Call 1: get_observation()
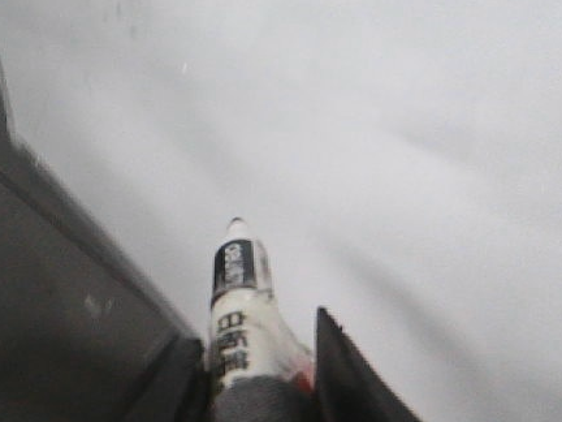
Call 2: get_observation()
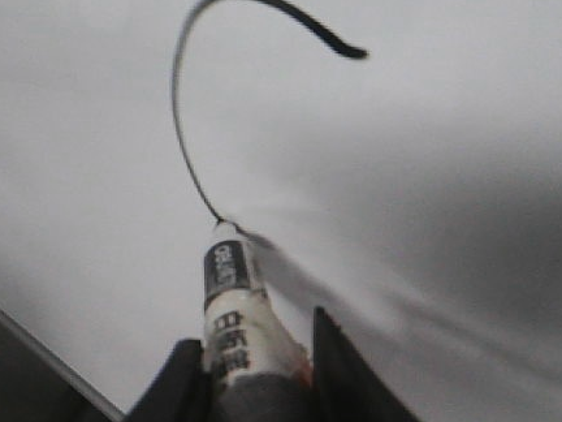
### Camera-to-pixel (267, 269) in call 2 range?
8.0 inches

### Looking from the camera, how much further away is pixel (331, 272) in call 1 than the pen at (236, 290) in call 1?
8.0 inches

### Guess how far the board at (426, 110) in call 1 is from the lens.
9.8 inches

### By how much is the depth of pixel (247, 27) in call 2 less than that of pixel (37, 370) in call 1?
36.8 inches

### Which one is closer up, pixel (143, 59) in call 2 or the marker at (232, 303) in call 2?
The marker at (232, 303) in call 2

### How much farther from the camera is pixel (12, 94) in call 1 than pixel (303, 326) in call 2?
20.3 inches

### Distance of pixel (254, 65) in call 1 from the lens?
12.9 inches

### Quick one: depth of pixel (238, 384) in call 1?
3.7 inches

